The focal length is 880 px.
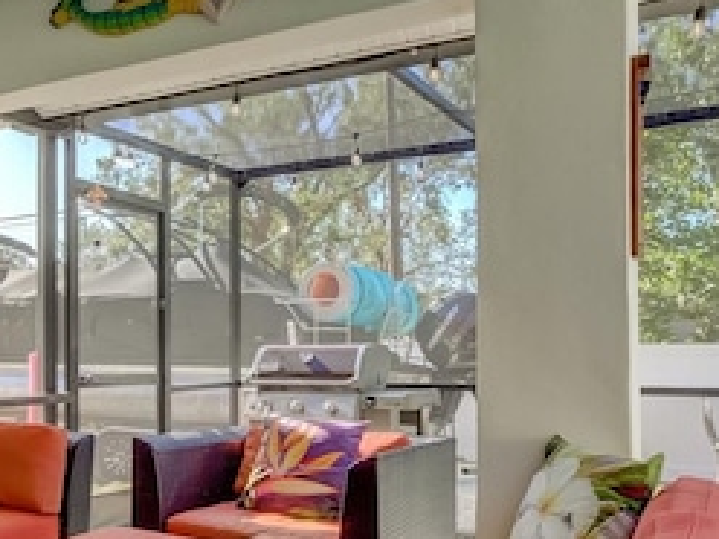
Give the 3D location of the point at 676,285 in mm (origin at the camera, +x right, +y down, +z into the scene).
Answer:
(1732, 111, 5504)

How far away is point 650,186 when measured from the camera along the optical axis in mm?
5583

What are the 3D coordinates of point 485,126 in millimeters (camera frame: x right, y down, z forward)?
(416, -503, 3345)

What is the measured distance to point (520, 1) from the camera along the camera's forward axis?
332 cm

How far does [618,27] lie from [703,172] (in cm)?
254

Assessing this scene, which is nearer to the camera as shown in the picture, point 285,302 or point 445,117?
point 445,117

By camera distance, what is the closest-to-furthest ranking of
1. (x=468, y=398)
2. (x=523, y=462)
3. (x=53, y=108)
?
1. (x=523, y=462)
2. (x=53, y=108)
3. (x=468, y=398)

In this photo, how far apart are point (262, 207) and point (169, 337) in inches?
50.3

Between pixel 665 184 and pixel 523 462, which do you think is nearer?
pixel 523 462

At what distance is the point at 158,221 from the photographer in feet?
19.4

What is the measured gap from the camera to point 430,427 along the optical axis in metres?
5.79

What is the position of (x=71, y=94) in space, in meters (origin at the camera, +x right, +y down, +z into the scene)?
(-1.41, -0.86, 4.16)

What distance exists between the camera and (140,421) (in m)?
5.66

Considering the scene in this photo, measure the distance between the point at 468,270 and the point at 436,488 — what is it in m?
2.56

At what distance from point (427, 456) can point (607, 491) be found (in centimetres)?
101

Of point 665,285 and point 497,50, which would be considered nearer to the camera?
point 497,50

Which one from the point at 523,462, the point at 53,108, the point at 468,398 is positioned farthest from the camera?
the point at 468,398

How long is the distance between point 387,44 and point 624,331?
2.01 meters

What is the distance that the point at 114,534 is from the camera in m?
2.99

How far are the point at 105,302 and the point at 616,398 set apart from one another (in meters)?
3.45

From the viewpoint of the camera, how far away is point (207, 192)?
6.34 metres

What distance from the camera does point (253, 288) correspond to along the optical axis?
6548 millimetres

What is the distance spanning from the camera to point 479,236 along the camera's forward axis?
334 centimetres
